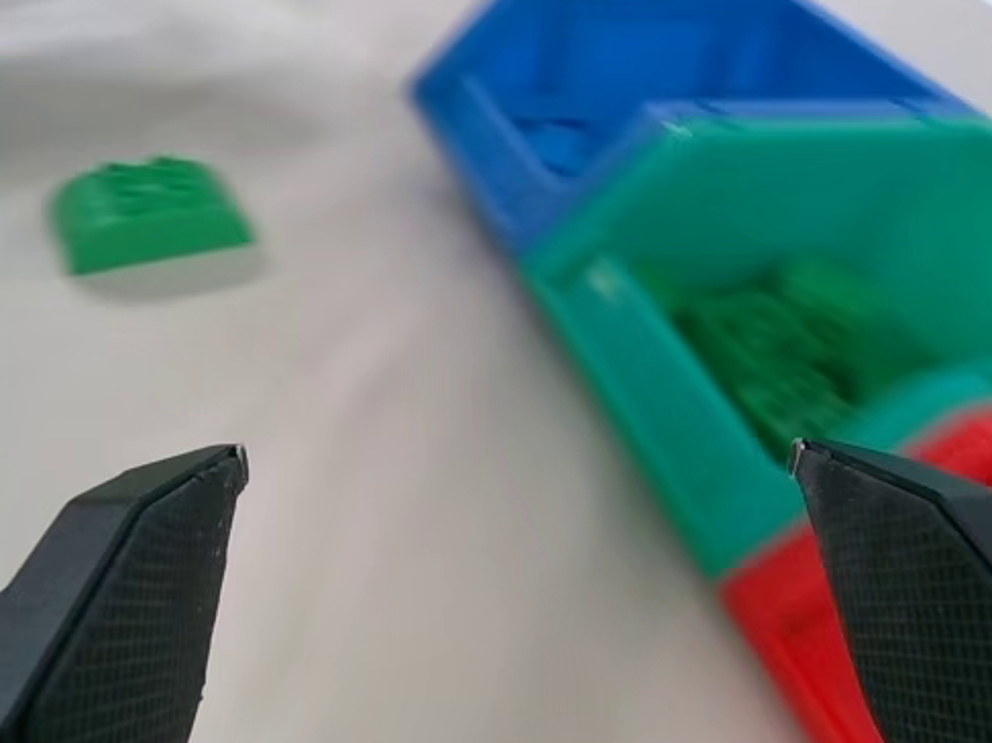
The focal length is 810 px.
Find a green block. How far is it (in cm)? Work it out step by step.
Pixel: (163, 206)
Edges: (55, 226), (228, 195)
Span in the image = √((228 − 55)² + (226 − 195)²) = 176 px
Real span ≈ 5.6 cm
Distance from the camera = focal length × real span ÷ span in the image = 810 × 5.6 ÷ 176 = 25.8 cm
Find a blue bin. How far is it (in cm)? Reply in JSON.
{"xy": [534, 98], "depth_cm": 34.3}
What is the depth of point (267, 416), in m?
0.239
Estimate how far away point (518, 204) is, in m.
0.273
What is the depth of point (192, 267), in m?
0.279
